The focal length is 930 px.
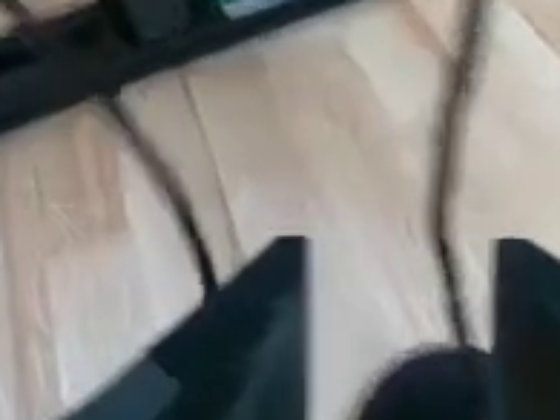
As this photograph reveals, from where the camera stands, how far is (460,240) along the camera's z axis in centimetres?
38.5

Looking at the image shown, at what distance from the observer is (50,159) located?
1.613 feet

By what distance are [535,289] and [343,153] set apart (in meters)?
0.351

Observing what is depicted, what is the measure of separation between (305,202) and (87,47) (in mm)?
182

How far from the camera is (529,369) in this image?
0.294 ft

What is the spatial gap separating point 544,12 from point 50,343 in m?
0.289

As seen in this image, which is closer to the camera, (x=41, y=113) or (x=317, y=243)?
(x=317, y=243)

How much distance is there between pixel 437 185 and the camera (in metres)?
0.394

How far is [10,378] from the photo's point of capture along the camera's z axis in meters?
0.398

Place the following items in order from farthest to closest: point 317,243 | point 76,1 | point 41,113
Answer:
1. point 76,1
2. point 41,113
3. point 317,243

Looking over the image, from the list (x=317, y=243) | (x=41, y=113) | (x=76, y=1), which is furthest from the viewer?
(x=76, y=1)

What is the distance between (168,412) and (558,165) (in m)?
0.356

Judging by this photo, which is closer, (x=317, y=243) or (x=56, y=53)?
(x=317, y=243)

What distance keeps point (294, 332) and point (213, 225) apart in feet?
1.130

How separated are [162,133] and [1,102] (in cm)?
9.7

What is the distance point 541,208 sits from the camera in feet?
1.261

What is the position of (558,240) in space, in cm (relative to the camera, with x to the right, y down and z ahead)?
(11.2, 1.2, 37.1)

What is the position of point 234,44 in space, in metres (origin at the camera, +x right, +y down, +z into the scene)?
(-0.025, -0.093, 0.517)

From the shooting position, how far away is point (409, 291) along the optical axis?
1.228ft

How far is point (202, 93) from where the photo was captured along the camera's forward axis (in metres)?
0.497

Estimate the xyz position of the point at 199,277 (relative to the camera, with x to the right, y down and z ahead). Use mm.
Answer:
(-34, 28, 407)

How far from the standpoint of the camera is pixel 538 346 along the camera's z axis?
0.086 m
